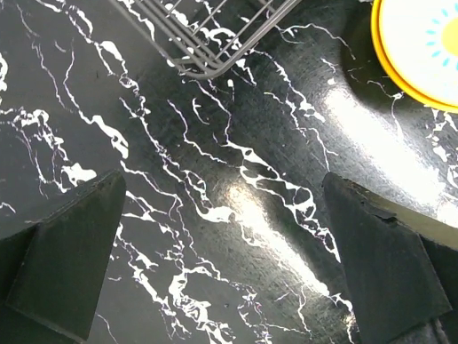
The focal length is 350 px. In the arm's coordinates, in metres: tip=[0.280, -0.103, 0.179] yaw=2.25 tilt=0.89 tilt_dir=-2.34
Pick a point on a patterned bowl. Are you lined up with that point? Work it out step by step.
Patterned bowl: pixel (442, 12)
Going straight down, the gripper lands at: (254, 158)
Error right in the picture ≈ 0.141 m
Error up in the picture ≈ 0.112 m
Picture right, in the arm's axes = (cos(yaw), sin(yaw)) = (cos(2.25), sin(2.25)) = (-0.628, 0.778)
Picture up, in the arm's axes = (-sin(yaw), cos(yaw)) = (-0.778, -0.628)
Move = error right × picture right + error up × picture up = 0.141 × (-0.628, 0.778) + 0.112 × (-0.778, -0.628) = (-0.176, 0.039) m
New position = tip + move = (0.280, -0.103) + (-0.176, 0.039) = (0.104, -0.064) m
Length of the move = √((-0.176)² + 0.039²) = 0.180 m
Lined up (within 0.02 m)? 0.180 ≥ 0.02, so no
